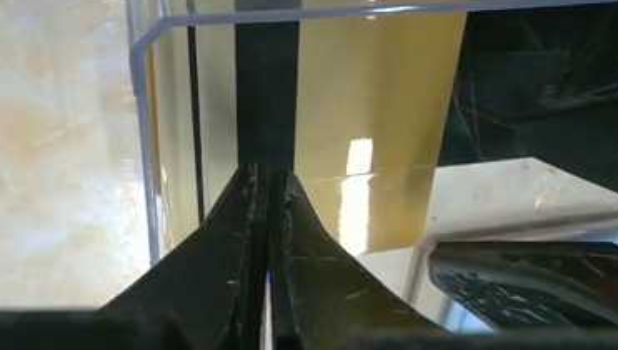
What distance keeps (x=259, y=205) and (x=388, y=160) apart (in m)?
0.06

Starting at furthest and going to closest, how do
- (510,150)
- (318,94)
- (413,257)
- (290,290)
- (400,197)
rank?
(413,257), (510,150), (400,197), (318,94), (290,290)

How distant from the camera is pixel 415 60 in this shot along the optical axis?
15.2 centimetres

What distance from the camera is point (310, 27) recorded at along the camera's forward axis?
0.14 metres

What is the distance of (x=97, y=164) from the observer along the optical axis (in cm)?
18.9

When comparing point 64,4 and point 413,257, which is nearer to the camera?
point 64,4

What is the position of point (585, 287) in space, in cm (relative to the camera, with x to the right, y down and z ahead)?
(4.6, 1.8, 12.5)

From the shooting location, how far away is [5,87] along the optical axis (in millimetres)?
167

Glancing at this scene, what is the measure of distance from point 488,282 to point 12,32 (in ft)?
0.38

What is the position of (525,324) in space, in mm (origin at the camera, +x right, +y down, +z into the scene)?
(43, 29, 150)

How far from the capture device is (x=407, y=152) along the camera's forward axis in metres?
0.17

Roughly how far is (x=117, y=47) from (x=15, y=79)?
0.03m

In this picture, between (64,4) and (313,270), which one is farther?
(64,4)

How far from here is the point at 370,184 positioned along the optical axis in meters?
0.17

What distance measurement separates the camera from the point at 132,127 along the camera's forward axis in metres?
0.18

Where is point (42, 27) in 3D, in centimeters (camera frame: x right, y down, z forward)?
(-6.1, -3.4, 15.9)

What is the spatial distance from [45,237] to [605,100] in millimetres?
149

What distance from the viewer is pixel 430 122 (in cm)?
16.5

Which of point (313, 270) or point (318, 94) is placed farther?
point (318, 94)

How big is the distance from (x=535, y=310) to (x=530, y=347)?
0.378 ft

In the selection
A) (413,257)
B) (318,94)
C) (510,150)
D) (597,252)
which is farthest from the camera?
(413,257)

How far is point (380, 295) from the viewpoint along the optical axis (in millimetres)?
86

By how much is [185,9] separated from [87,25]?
45mm
